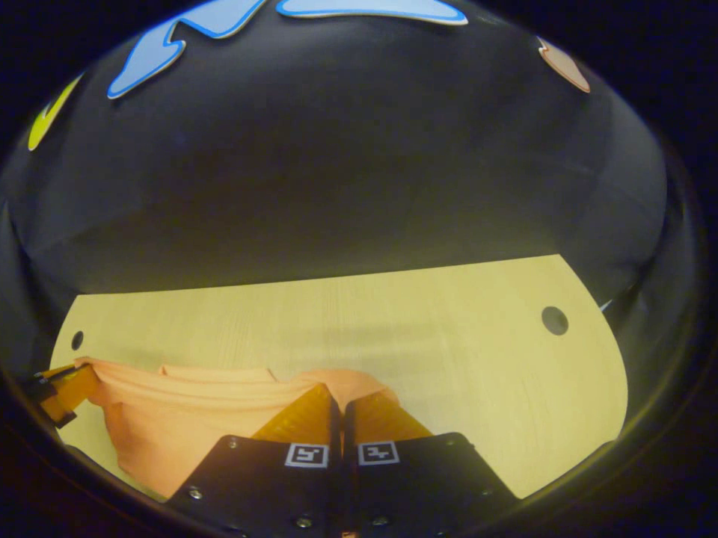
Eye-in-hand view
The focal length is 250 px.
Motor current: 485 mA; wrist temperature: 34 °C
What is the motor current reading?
The motor current is 485 mA.
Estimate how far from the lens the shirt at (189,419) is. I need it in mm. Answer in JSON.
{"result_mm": 154}
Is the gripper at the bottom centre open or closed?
Closed, or nearly so
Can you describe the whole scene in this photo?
A light wood-coloured table stands in front of a dark backdrop with colourful shapes along its top. A piece of orange fabric lies on the left side of the table, partly behind a black gripper with amber fingers. Another gripper-like tip with an amber part is at the left edge, at the corner of the fabric.
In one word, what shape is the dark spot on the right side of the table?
Round
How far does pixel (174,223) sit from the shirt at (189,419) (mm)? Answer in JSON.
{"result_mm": 249}
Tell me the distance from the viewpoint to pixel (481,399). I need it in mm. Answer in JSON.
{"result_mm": 179}
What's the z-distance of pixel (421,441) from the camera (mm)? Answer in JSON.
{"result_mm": 63}
